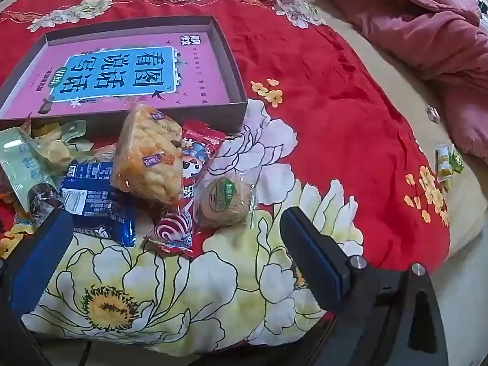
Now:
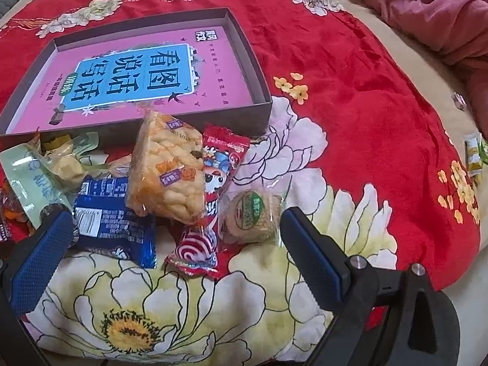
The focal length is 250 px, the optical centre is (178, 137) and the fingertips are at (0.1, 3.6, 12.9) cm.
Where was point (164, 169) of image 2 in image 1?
[147, 152]
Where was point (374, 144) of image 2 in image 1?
[344, 147]
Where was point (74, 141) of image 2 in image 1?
[62, 128]
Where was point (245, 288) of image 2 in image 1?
[218, 267]
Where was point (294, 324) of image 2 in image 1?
[264, 304]
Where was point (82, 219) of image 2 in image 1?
[68, 199]
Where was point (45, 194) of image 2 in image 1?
[33, 175]
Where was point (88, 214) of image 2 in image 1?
[73, 194]
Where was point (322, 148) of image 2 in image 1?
[292, 147]
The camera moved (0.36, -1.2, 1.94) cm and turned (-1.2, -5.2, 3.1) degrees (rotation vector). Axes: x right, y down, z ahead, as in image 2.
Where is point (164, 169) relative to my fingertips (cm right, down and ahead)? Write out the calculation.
Match in image 1: (147, 152)
Lens distortion: small
Without the rotation = (147, 152) rotated by (1.2, 5.2, -3.1) degrees = (171, 148)
Shift in y = 148 − 169 = -21 px
Pixels from centre = 148 − 137 = 11 px
Depth = (focal length × move down − pixels from centre × move ahead) ÷ shift = (250 × (-1.2) − 11 × 1.94) ÷ (-21) = (-300 − 21.34) ÷ (-21) = -321.34 ÷ (-21) = 15.3 cm
Right of the camera = (x − centre x) × depth ÷ focal length = (164 − 178) × 15.3 ÷ 250 = -0.9 cm
Down from the camera = (y − centre y) × depth ÷ focal length = (169 − 137) × 15.3 ÷ 250 = 2.0 cm
From the fingertips = (right, down, depth) − fingertips = (-0.9, 2.0, 15.3) − (0.1, 3.6, 12.9) = (-1.0, -1.6, 2.4) cm
Between the fingers? no
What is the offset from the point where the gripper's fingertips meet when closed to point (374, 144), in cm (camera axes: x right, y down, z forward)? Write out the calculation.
Match in image 1: (344, 147)
Lens distortion: too large to triangulate
Depth by eye ≈ 18.9 cm
Right of the camera ≈ 19.3 cm
Down from the camera ≈ 0.6 cm
From the fingertips = (right, down, depth) − fingertips = (19.3, 0.6, 18.9) − (0.1, 3.6, 12.9) = (19.2, -3.0, 6.0) cm
Between the fingers? no
